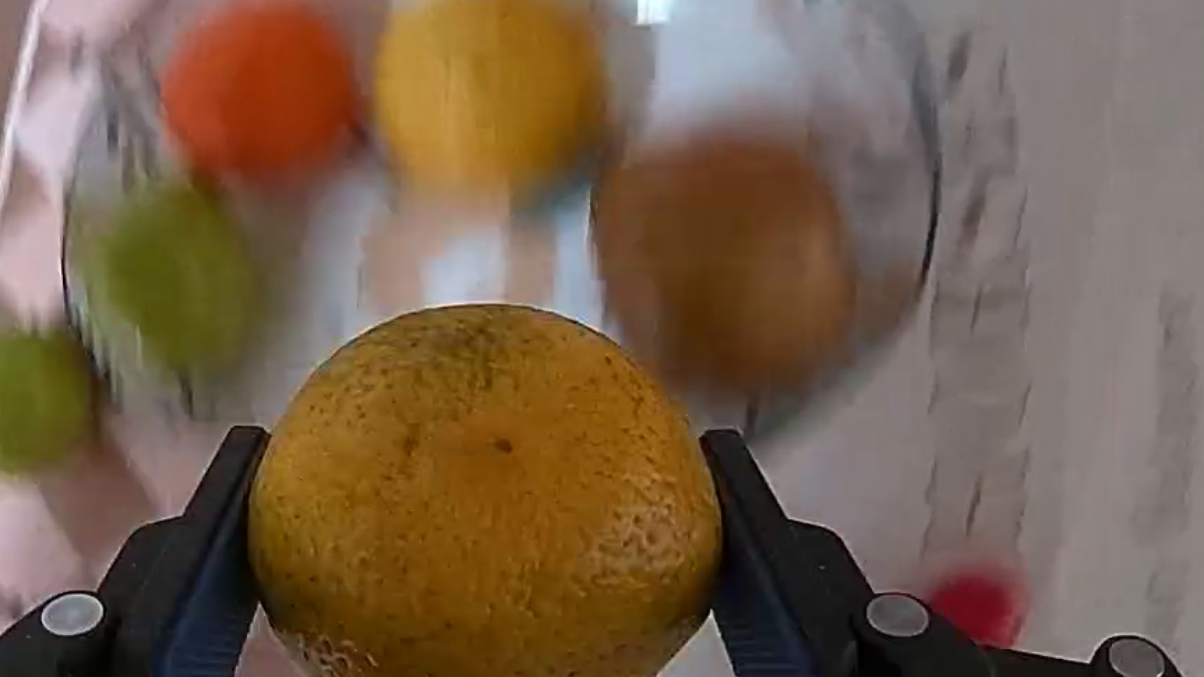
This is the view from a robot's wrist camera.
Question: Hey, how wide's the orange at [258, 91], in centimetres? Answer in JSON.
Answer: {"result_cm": 5.6}

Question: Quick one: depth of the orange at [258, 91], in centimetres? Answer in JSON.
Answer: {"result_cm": 23.3}

